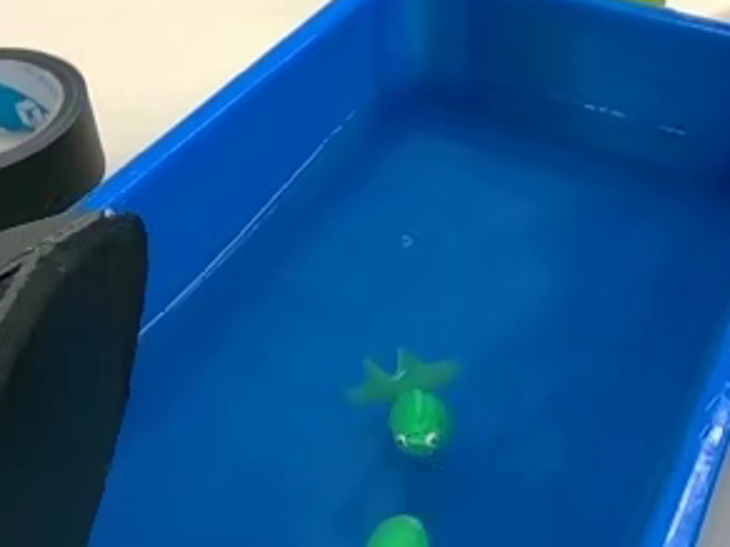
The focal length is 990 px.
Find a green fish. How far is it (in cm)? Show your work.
Pixel: (421, 418)
Opposite edges: (353, 399), (445, 406)
Apparent size = √((445 - 353)² + (406 - 399)²) = 92 px
Physical size ≈ 2.9 cm
Depth = focal length × physical size / apparent size = 990 × 2.9 / 92 = 31.2 cm
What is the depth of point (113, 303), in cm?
8.5
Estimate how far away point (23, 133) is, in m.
0.413
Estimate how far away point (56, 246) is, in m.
0.077
